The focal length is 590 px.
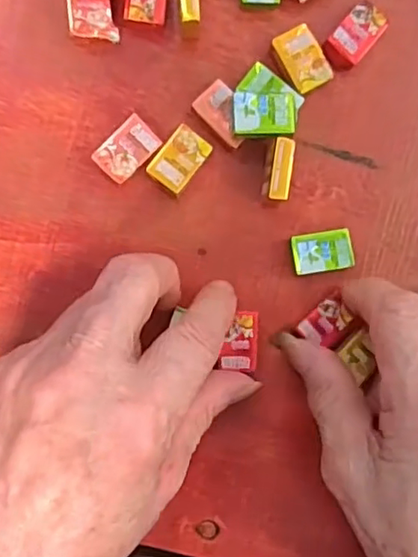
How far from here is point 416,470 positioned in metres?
0.186

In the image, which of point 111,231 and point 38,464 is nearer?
point 38,464

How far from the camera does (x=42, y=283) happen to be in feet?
0.792

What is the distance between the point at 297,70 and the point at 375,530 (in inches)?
7.13

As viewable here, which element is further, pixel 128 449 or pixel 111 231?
pixel 111 231

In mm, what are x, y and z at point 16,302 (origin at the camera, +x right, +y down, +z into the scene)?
(-78, 10, 241)

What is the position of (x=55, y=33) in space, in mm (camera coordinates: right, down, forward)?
(-62, -100, 245)

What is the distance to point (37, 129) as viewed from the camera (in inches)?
9.56

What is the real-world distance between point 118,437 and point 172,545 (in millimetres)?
97

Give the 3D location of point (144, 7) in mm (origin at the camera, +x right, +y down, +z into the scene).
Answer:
(-26, -109, 240)

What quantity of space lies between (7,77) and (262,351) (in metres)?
0.154

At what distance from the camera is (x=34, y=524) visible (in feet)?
0.577

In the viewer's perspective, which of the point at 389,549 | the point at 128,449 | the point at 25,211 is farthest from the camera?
the point at 25,211

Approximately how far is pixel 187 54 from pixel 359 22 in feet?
0.242

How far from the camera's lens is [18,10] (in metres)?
0.244

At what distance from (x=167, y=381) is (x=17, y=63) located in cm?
14.7

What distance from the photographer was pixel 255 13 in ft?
0.823

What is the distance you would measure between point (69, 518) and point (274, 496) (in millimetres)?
106

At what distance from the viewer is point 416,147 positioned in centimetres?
26.1

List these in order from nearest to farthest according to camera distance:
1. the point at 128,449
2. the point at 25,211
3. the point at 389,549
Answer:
the point at 128,449
the point at 389,549
the point at 25,211

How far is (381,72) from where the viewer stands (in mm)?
260

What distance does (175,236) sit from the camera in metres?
0.248

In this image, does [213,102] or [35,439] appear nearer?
[35,439]
